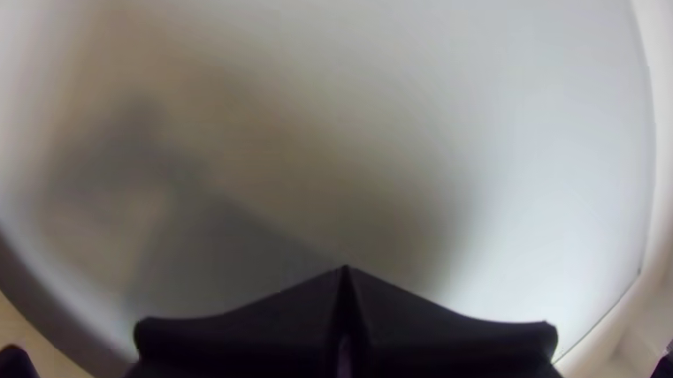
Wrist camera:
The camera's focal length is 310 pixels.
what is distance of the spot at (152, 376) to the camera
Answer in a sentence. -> That's 3.6 centimetres.
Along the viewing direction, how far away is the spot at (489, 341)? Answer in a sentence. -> The depth is 3.9 centimetres.
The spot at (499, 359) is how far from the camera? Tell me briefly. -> Maybe 3.8 centimetres.
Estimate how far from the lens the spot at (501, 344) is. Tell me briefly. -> Looks like 3.8 centimetres.
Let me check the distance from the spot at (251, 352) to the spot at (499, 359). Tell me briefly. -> Approximately 3.9 centimetres.
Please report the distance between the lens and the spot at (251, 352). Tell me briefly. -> Depth: 3.9 centimetres.
